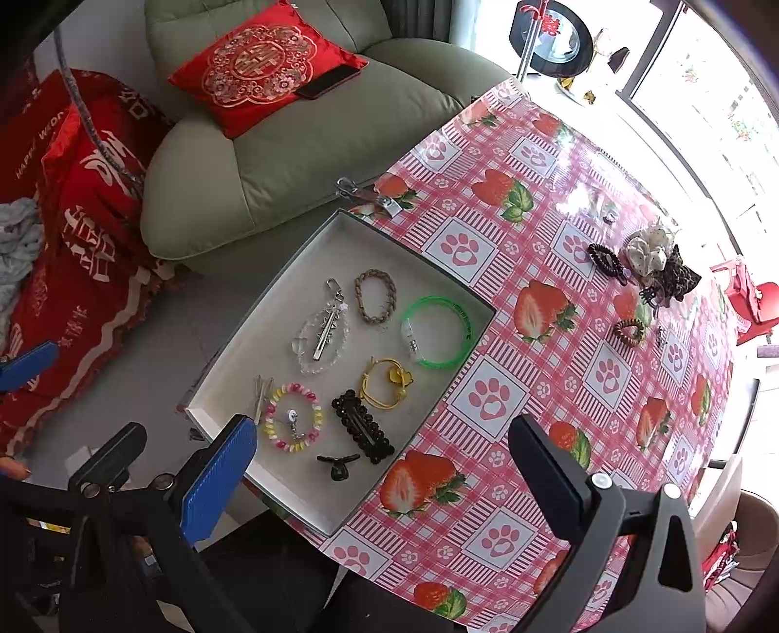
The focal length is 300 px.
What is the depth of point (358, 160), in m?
0.528
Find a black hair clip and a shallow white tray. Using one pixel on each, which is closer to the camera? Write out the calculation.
Black hair clip: pixel (361, 425), depth ≈ 29.3 cm
Shallow white tray: pixel (347, 247), depth ≈ 34.1 cm
Depths: 29.3 < 34.1
Closer: black hair clip
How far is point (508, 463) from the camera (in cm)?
28.9
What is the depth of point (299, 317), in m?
0.324
